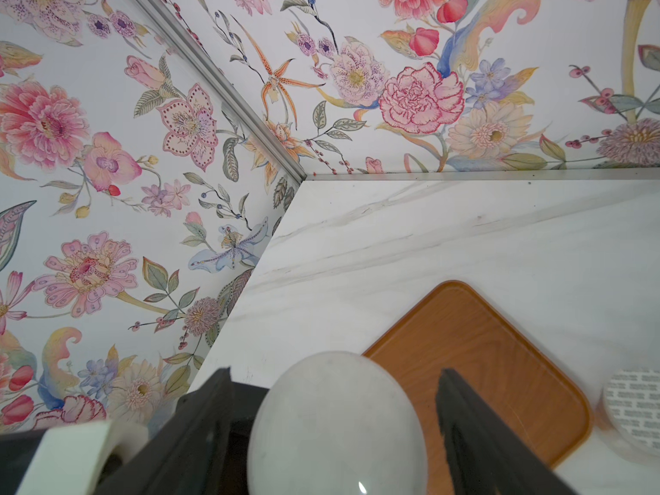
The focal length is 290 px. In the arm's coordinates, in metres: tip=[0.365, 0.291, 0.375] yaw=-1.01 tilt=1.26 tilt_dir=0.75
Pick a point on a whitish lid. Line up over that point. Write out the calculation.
Whitish lid: at (658, 415)
Spot straight below the gripper: (503, 476)
Offset right in the picture: about 0.128 m
Offset up in the picture: about 0.021 m
Picture right, in the arm's axes = (cos(yaw), sin(yaw)) = (cos(-1.01), sin(-1.01)) = (0.532, -0.847)
Picture up, in the arm's axes = (-sin(yaw), cos(yaw)) = (0.847, 0.532)
Move = offset right * picture right + offset up * picture up = 0.128 * (0.532, -0.847) + 0.021 * (0.847, 0.532) = (0.086, -0.097) m
New position = tip + move = (0.365, 0.291) + (0.086, -0.097) = (0.451, 0.194) m
Distance to move = sqrt(0.086^2 + (-0.097)^2) = 0.130 m
Already lined up (within 0.02 m)? 0.130 >= 0.02, so no
